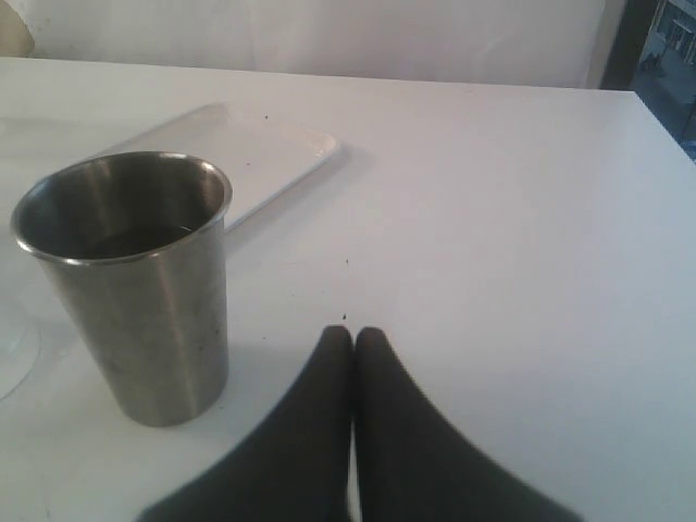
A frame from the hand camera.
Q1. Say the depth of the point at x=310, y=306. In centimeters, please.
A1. 36.5 cm

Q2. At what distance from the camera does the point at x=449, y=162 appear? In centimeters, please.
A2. 53.7 cm

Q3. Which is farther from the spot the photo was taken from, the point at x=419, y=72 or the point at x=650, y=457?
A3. the point at x=419, y=72

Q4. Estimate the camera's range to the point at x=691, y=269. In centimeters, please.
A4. 40.0 cm

